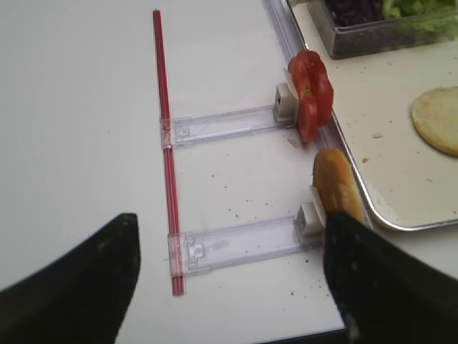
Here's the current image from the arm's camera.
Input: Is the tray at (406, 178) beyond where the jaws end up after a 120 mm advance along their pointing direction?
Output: Yes.
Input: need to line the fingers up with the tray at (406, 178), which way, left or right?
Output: Right.
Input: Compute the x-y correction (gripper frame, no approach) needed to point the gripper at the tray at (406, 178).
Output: 179 mm to the right / 82 mm down.
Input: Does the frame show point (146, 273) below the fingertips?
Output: Yes.
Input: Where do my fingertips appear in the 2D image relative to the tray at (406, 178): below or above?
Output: Below.
